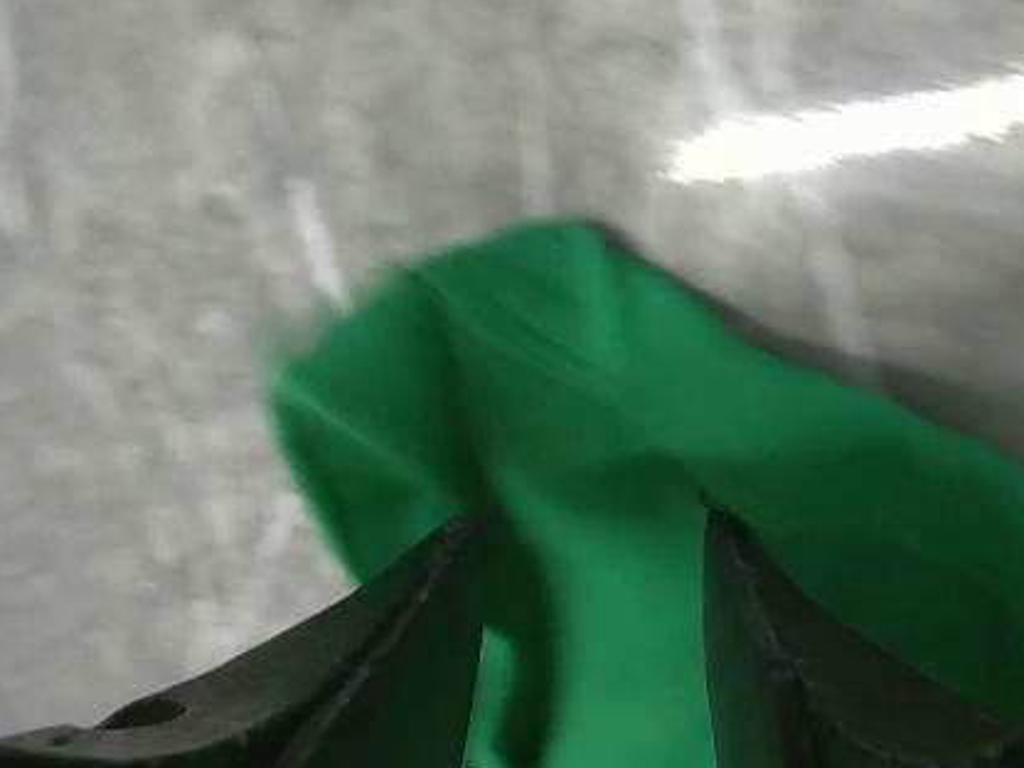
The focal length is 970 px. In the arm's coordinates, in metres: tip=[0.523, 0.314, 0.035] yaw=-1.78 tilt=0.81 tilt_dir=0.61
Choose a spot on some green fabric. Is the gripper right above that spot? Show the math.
Green fabric: at (532, 377)
Where the gripper would land: (631, 517)
Offset right in the image ≈ -0.019 m
Offset up in the image ≈ 0.021 m
Image right, in the arm's axes = (cos(yaw), sin(yaw)) = (cos(-1.78), sin(-1.78)) = (-0.208, -0.978)
Image up, in the arm's axes = (-sin(yaw), cos(yaw)) = (0.978, -0.208)
Move = offset right * image right + offset up * image up = -0.019 * (-0.208, -0.978) + 0.021 * (0.978, -0.208) = (0.024, 0.014) m
Goal = tip + move = (0.523, 0.314) + (0.024, 0.014) = (0.547, 0.328) m
Distance to move = sqrt(0.024^2 + 0.014^2) = 0.028 m
Lined up (within 0.02 m)? 0.028 >= 0.02, so no
